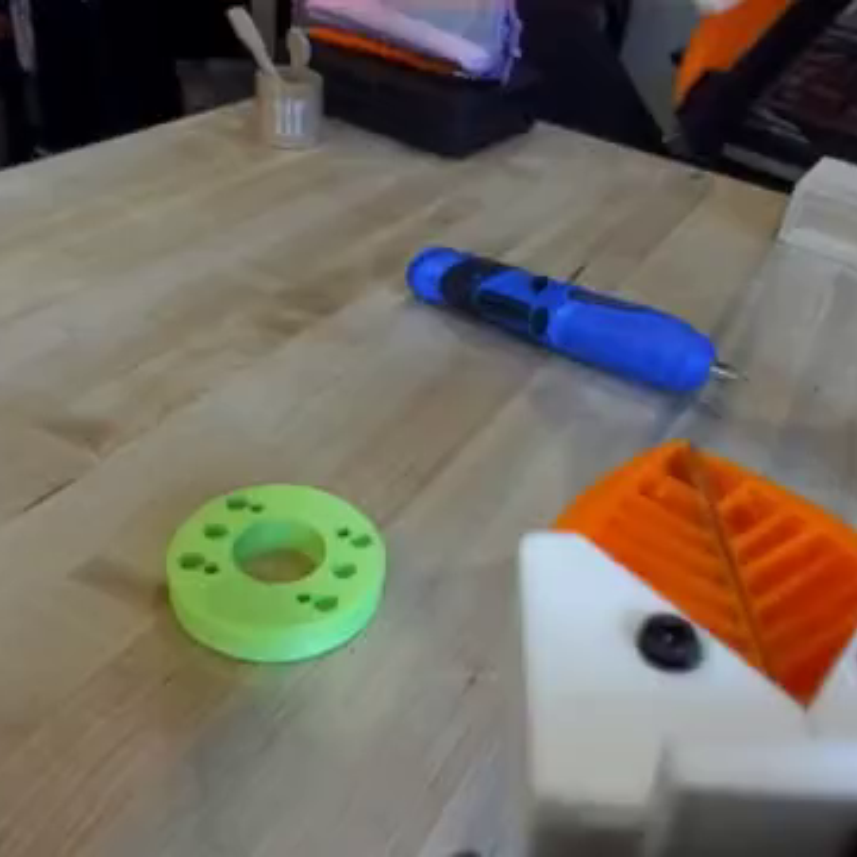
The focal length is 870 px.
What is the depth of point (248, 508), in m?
0.38
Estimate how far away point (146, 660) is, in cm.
33.4
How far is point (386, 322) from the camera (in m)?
0.57
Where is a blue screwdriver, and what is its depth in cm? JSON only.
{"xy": [615, 334], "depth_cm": 53.1}
